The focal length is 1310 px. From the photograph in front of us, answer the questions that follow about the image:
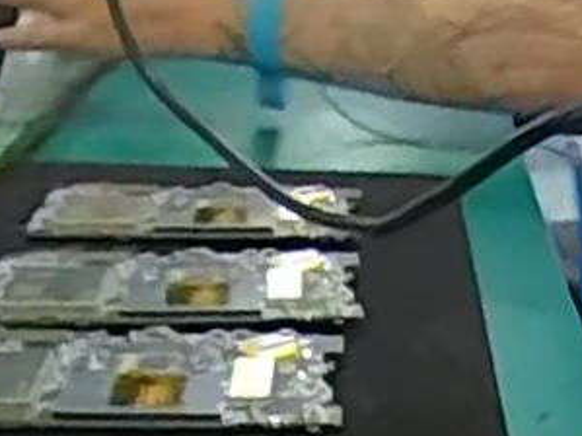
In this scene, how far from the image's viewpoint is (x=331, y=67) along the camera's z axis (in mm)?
828

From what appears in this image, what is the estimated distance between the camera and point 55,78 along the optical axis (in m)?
0.92

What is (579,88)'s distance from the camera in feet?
2.52

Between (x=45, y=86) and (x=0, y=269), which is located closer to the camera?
(x=0, y=269)

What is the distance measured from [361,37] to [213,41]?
0.10 meters

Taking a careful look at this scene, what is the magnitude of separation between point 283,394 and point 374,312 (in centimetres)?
8.5

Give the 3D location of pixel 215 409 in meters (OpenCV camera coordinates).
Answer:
(-0.026, 0.065, 0.437)

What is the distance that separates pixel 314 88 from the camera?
0.85 m

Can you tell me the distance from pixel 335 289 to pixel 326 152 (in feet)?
1.03

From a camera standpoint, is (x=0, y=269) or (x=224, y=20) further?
(x=224, y=20)

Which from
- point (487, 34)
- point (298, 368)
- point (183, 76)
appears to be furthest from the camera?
point (183, 76)

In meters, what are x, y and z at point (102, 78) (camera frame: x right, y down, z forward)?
(-0.129, -0.095, 0.899)

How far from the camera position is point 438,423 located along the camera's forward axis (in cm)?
44.3

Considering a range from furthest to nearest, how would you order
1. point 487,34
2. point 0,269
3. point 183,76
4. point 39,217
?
point 183,76
point 487,34
point 39,217
point 0,269

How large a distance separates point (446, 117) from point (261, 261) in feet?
1.03

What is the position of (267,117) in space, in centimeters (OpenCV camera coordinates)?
(-1.5, -6.4, 84.6)

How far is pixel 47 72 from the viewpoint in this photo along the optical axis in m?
0.91

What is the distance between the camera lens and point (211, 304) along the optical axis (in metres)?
0.53

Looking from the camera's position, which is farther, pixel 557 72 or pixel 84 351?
pixel 557 72

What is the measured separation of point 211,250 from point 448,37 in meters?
0.26

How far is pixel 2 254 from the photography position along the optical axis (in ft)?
1.90

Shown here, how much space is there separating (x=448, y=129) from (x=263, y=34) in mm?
137

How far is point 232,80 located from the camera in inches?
33.00
